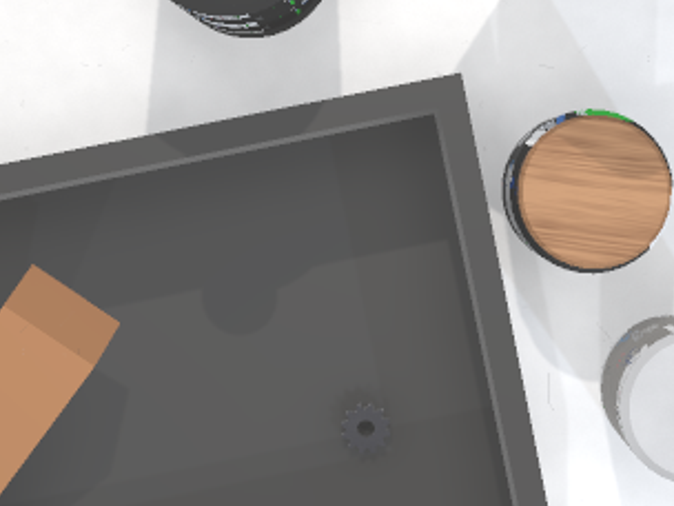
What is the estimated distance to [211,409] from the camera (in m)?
1.114

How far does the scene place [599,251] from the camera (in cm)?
100.1

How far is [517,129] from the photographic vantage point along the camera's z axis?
110.7 cm

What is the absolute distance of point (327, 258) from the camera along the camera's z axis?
1.109m

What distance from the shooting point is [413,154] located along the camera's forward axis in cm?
110.6

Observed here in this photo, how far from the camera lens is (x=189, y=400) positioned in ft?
3.656

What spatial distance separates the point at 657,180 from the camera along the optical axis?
0.999 meters
